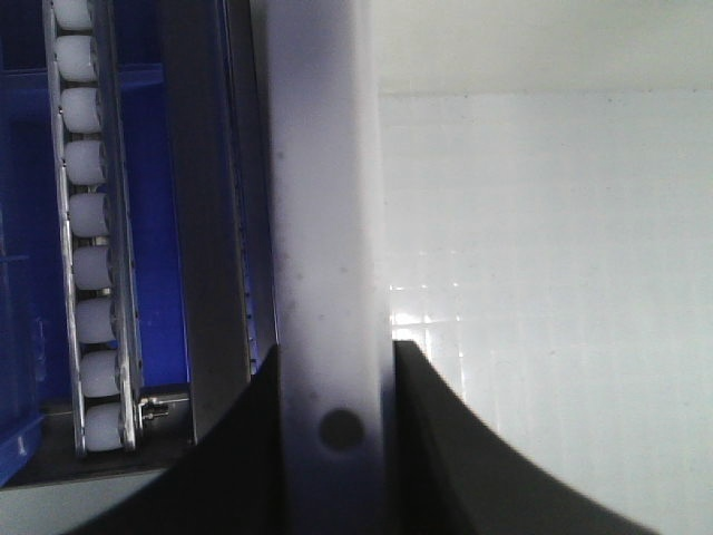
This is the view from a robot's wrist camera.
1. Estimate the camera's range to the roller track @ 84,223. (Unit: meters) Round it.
0.36 metres
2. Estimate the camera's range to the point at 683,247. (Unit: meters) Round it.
0.31 metres
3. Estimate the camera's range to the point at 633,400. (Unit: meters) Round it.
0.30 metres
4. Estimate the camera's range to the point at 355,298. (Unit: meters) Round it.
0.09 metres
